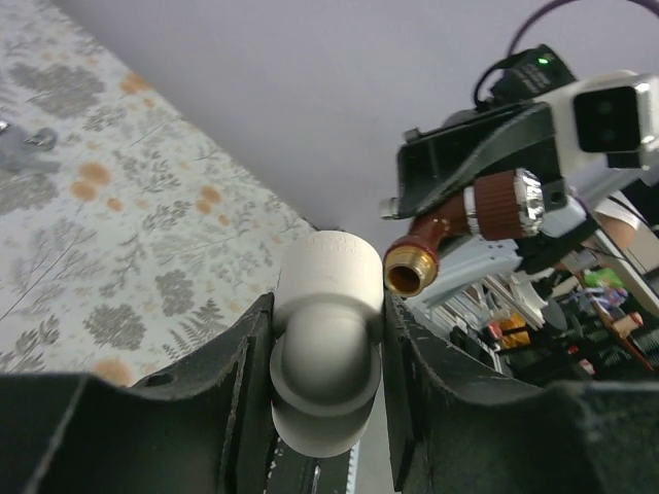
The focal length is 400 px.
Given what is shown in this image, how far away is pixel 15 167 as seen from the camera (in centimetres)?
46.5

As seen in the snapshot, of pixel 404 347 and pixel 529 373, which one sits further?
pixel 529 373

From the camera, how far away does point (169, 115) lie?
0.737m

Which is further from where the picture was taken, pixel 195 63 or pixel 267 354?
pixel 195 63

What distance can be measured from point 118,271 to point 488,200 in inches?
17.09

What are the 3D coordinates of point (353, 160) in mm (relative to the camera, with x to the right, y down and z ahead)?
(37, -181, 832)

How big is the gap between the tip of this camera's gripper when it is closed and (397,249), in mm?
61

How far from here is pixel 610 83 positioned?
251mm

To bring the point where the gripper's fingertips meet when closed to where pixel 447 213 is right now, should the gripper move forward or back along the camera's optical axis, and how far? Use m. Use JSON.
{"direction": "forward", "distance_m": 0.081}

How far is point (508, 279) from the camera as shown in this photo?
4.946ft

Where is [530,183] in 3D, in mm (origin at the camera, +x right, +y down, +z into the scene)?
(102, -34, 209)

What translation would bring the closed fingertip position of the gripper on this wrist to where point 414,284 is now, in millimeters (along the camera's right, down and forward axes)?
(41, -2, 49)

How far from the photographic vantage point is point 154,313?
18.86 inches

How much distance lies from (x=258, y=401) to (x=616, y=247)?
1.074 metres

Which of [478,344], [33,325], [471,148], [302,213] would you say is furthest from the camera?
[478,344]

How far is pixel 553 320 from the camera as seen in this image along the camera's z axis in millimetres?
1690

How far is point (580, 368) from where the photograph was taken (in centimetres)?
310.4

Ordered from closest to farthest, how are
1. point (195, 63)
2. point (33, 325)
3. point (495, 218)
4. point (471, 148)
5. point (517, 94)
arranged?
1. point (495, 218)
2. point (471, 148)
3. point (517, 94)
4. point (33, 325)
5. point (195, 63)

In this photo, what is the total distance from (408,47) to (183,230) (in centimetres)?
49.3

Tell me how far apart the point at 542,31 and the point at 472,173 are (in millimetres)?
588

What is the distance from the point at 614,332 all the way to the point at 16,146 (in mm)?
3586

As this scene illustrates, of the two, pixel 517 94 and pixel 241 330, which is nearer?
pixel 241 330

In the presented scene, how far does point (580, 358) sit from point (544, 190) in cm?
402.6

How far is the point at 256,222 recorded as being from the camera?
72.6 cm

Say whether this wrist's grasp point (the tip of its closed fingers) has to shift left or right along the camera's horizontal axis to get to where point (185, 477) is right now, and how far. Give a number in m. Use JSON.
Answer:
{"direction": "left", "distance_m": 0.020}

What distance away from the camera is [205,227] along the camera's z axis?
62.7 centimetres

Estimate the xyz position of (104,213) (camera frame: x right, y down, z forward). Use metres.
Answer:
(-0.297, -0.044, 0.514)
